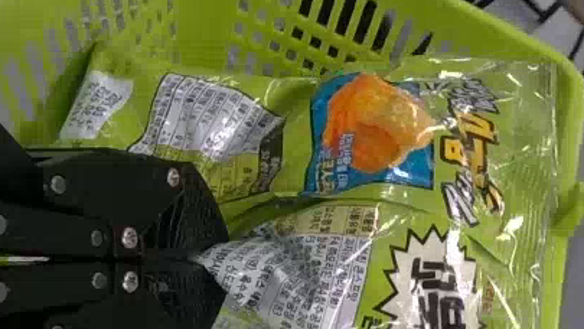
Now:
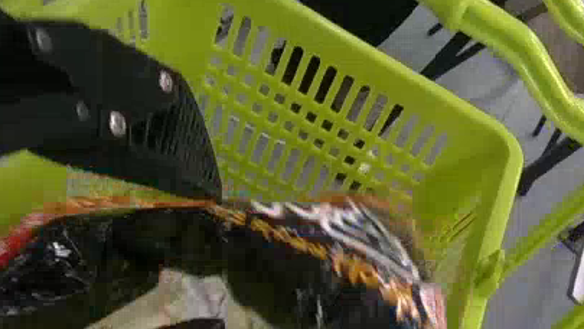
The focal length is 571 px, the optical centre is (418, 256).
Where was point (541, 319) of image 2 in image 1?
[572, 273]
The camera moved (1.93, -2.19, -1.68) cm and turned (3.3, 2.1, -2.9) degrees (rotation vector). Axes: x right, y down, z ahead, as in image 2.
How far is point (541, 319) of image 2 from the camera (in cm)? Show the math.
Match in image 1: (572, 273)
Lens distortion: small
Corrected for the turn = (572, 273) rotated by (-3.3, -2.1, 2.9) degrees = (548, 313)
Disparity in x = 548 - 541 = 7 px, too small to triangulate
Estimated depth ~ 176.0 cm
